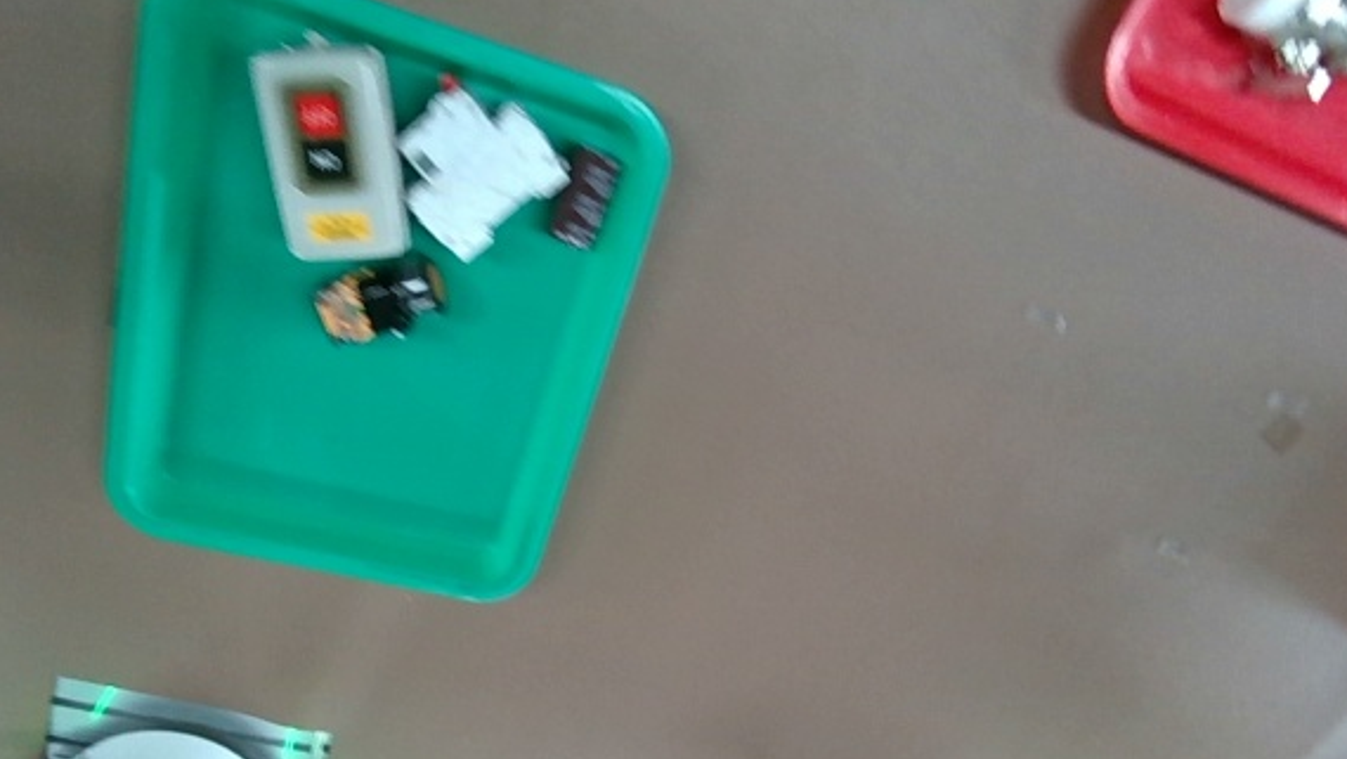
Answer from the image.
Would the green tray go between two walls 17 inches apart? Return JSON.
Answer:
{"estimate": true}
